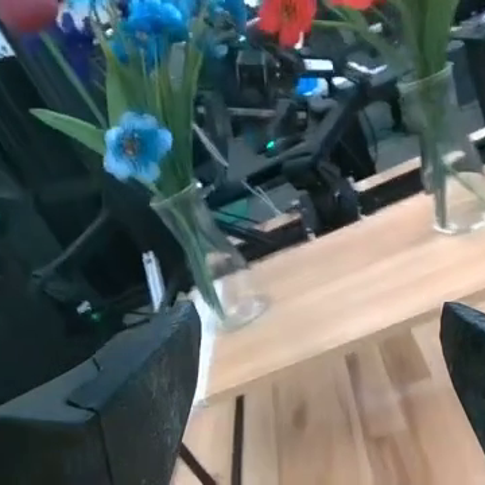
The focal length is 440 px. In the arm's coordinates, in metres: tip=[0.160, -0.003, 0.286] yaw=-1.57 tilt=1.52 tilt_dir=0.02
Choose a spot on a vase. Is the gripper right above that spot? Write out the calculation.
Vase: pixel (217, 264)
Where the gripper would land: below the image
Offset right in the image: about -0.122 m
Offset up in the image: about 0.274 m
Image right, in the arm's axes = (cos(yaw), sin(yaw)) = (cos(-1.57), sin(-1.57)) = (0.001, -1.000)
Image up, in the arm's axes = (-sin(yaw), cos(yaw)) = (1.000, 0.001)
Move = offset right * image right + offset up * image up = -0.122 * (0.001, -1.000) + 0.274 * (1.000, 0.001) = (0.274, 0.122) m
Target = tip + move = (0.160, -0.003) + (0.274, 0.122) = (0.434, 0.119) m
Distance to move = sqrt(0.274^2 + 0.122^2) = 0.300 m
Lined up (within 0.02 m)? 0.300 >= 0.02, so no
